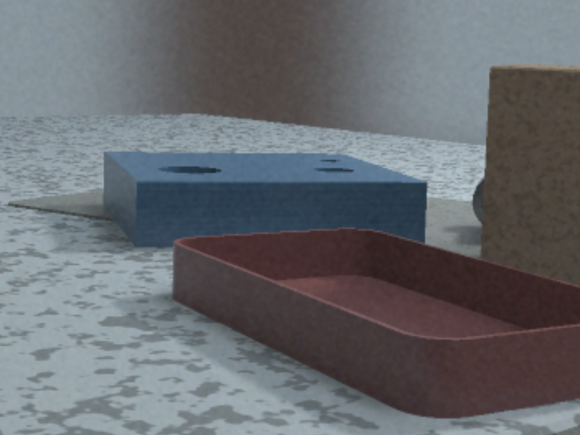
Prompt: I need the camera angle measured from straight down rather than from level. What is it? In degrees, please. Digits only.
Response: 82

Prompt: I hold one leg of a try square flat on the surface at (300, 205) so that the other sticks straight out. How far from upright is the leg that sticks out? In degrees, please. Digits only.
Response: 90

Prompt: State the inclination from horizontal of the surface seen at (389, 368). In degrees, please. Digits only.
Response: 90

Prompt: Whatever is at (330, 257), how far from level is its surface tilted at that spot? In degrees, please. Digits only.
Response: 90

